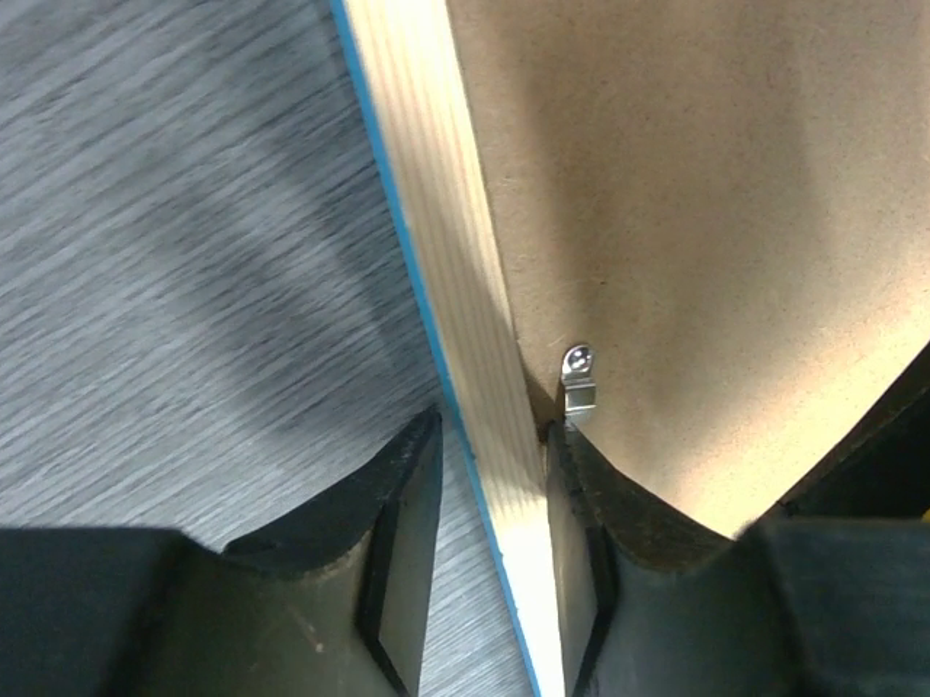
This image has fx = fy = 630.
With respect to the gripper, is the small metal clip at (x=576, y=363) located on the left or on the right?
Right
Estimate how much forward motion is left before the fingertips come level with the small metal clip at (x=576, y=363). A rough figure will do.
~1 cm
